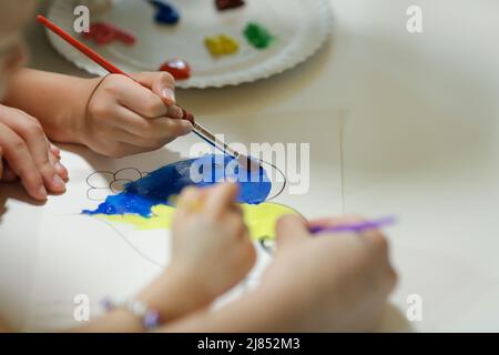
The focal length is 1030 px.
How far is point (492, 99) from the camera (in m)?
0.776
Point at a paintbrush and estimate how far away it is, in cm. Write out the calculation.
Position in the image: (185, 114)
Opposite edges: (37, 17), (258, 168)
Apparent span = sqrt((258 - 37)**2 + (168 - 17)**2) = 268 px
Physical span ~ 18.6 cm
Distance = focal length * physical span / apparent span = 1030 * 18.6 / 268 = 71.5 cm
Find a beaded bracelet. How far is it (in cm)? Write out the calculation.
Position in the image: (135, 310)
Opposite edges: (104, 298), (159, 321)
Apparent span = sqrt((159 - 104)**2 + (321 - 298)**2) = 60 px
Physical span ~ 2.9 cm
Distance = focal length * physical span / apparent span = 1030 * 2.9 / 60 = 49.8 cm
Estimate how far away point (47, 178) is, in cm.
68.3
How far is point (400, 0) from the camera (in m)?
0.917
